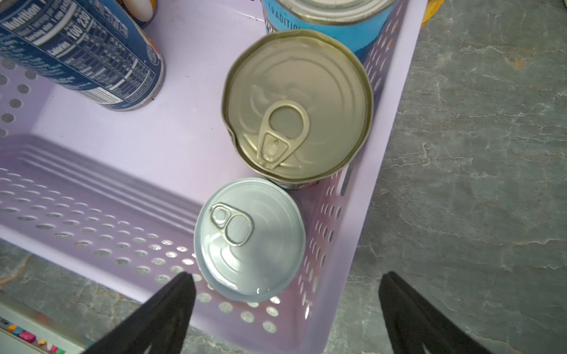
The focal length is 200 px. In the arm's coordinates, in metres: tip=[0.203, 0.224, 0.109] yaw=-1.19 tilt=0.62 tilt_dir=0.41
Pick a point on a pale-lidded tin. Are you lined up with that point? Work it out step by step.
Pale-lidded tin: pixel (298, 105)
Going straight down, the gripper lands at: (286, 267)
Offset right in the image ≈ 0.005 m
Offset up in the image ≈ 0.081 m
Image right, in the arm's axes = (cos(yaw), sin(yaw)) = (cos(-1.19), sin(-1.19)) = (0.372, -0.928)
Image up, in the arm's axes = (-sin(yaw), cos(yaw)) = (0.928, 0.372)
Move = offset right · image right + offset up · image up = 0.005 · (0.372, -0.928) + 0.081 · (0.928, 0.372) = (0.077, 0.025) m
Target = tip + move = (0.203, 0.224) + (0.077, 0.025) = (0.280, 0.249) m
Distance to move = √(0.077² + 0.025²) = 0.081 m
Lined up (within 0.02 m)? 0.081 ≥ 0.02, so no
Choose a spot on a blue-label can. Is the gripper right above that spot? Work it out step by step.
Blue-label can: pixel (77, 41)
Going straight down, the gripper lands at: (286, 267)
Offset right in the image ≈ -0.145 m
Offset up in the image ≈ 0.140 m
Image right, in the arm's axes = (cos(yaw), sin(yaw)) = (cos(-1.19), sin(-1.19)) = (0.372, -0.928)
Image up, in the arm's axes = (-sin(yaw), cos(yaw)) = (0.928, 0.372)
Move = offset right · image right + offset up · image up = -0.145 · (0.372, -0.928) + 0.140 · (0.928, 0.372) = (0.076, 0.187) m
Target = tip + move = (0.203, 0.224) + (0.076, 0.187) = (0.279, 0.411) m
Distance to move = √(0.076² + 0.187²) = 0.202 m
Lined up (within 0.02 m)? 0.202 ≥ 0.02, so no
